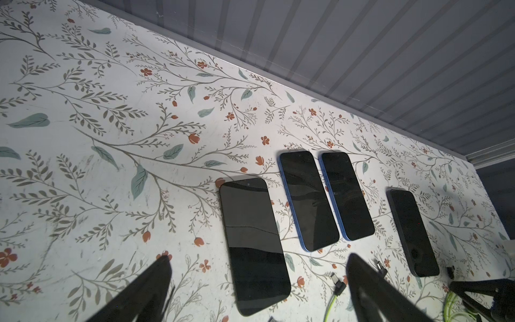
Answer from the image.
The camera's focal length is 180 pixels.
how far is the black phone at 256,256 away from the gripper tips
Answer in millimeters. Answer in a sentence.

The black phone at 256,256 sits 145 mm from the gripper's fingertips.

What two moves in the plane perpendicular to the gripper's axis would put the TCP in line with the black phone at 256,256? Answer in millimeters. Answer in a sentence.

To center the black phone at 256,256 on the tool axis, the gripper moves 1 mm left and 115 mm down.

